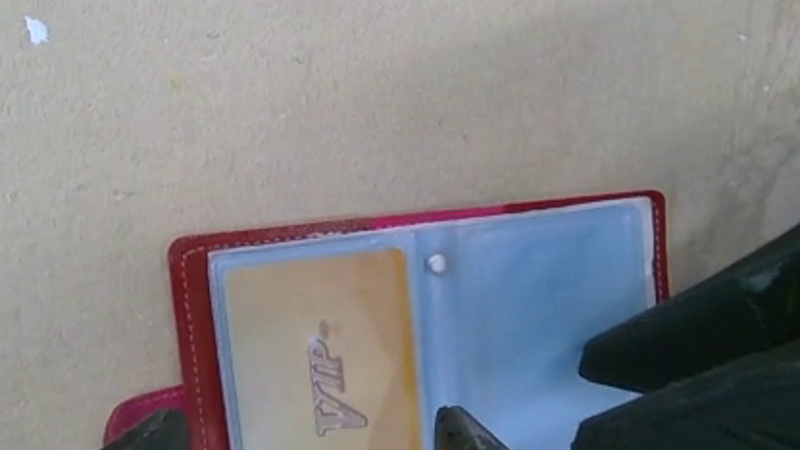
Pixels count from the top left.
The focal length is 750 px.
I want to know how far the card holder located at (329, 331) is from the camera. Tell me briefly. Roughly 21.4 centimetres.
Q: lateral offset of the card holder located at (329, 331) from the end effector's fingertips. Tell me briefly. Probably 0.3 centimetres right.
